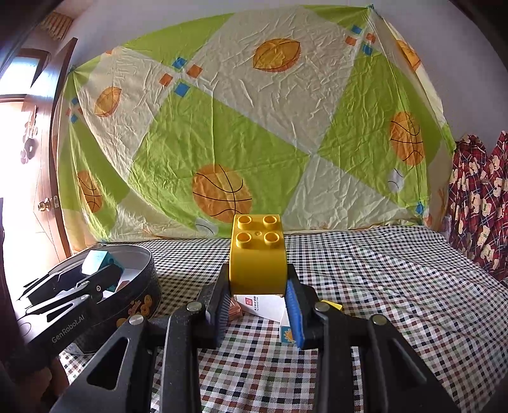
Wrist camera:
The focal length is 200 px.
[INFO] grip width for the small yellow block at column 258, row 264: 3.1cm.
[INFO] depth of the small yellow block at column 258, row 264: 10.4cm.
